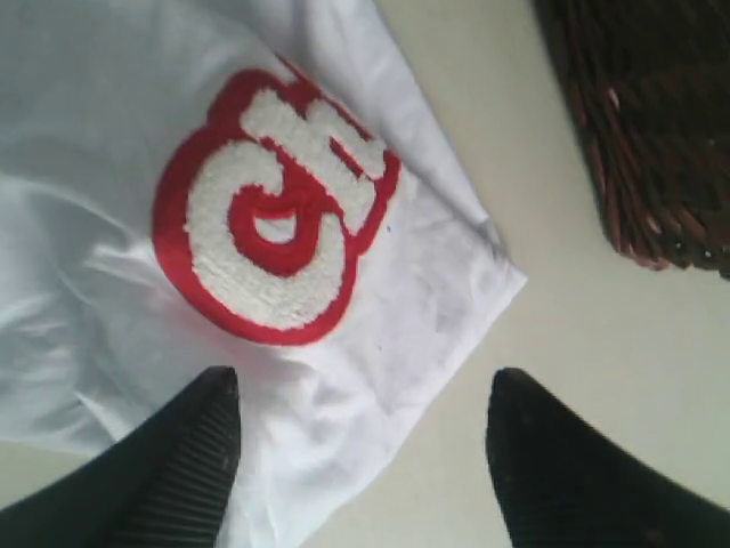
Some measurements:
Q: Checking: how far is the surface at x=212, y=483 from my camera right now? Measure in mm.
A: About 101mm.
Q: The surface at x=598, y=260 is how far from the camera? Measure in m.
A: The camera is 0.372m from the surface at x=598, y=260.
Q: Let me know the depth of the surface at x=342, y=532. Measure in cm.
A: That's 32.0cm.
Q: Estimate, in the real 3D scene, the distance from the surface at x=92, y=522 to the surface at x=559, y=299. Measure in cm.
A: 33.8cm or so.
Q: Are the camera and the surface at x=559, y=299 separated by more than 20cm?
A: Yes.
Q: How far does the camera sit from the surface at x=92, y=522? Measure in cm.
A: Approximately 6.4cm.
